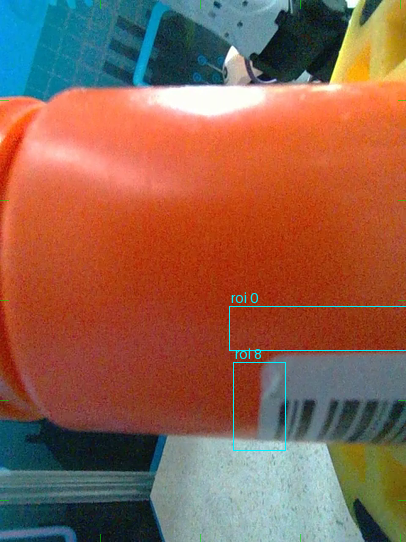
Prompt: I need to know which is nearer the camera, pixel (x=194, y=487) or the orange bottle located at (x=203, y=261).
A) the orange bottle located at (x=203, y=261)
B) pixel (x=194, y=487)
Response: A)

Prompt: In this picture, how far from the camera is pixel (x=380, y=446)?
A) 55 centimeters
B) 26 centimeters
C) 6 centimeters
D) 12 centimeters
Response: C)

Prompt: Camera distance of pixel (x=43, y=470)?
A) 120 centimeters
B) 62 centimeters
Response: B)

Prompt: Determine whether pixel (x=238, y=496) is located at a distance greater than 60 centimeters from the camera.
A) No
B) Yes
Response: A)

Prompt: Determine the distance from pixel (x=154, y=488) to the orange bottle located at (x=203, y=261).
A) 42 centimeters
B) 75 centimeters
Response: B)

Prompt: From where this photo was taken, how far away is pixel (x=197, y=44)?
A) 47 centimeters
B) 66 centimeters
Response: B)

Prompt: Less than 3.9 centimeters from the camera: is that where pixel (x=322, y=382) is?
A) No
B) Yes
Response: A)

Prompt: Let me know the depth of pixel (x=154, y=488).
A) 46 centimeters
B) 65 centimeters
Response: B)

